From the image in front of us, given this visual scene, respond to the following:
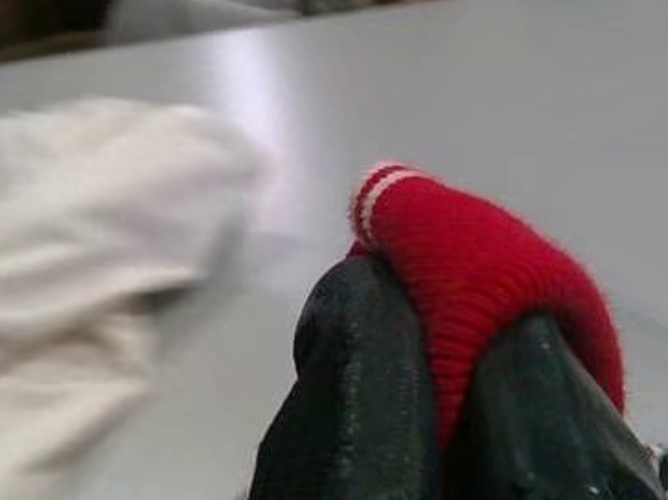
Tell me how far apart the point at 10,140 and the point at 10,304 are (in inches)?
5.22

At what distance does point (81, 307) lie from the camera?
1.106 ft

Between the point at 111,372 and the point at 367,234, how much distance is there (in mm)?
276

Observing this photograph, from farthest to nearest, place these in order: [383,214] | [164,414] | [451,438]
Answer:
[164,414]
[383,214]
[451,438]

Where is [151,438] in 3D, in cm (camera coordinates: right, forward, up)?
(-7.3, 31.2, -7.6)

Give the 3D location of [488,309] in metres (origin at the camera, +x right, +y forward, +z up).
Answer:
(0.014, 0.068, -0.005)

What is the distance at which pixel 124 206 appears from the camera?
0.360m

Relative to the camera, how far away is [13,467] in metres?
0.289

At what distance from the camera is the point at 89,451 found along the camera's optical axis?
0.309 metres

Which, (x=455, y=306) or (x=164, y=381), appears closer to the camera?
(x=455, y=306)

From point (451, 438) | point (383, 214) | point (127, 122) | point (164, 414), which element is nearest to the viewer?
point (451, 438)

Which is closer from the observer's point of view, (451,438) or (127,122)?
(451,438)

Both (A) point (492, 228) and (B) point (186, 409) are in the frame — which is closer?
(A) point (492, 228)

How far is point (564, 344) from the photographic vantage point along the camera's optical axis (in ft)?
0.224

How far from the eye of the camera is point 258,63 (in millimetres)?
810

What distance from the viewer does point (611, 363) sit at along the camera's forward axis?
80 mm

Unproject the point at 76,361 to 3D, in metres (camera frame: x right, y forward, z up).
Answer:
(-0.112, 0.336, -0.048)

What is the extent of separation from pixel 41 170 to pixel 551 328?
360 millimetres

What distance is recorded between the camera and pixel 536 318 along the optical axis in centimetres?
7.0

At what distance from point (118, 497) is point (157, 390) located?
5.8 cm

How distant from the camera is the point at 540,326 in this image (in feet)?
0.226

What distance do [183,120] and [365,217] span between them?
0.333m
